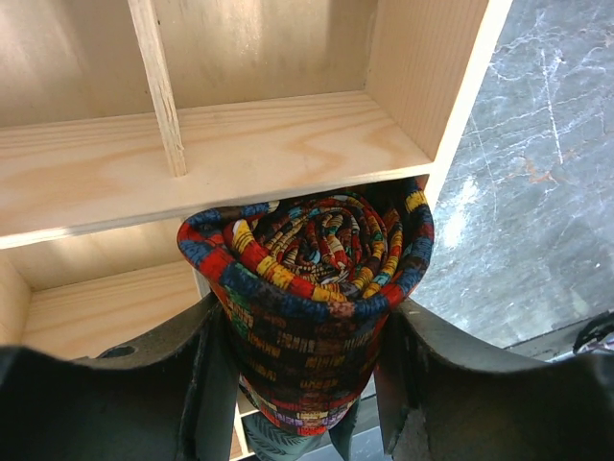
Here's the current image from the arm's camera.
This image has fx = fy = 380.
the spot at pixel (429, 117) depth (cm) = 11.0
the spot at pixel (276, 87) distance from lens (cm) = 13.5
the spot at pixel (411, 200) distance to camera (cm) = 11.1
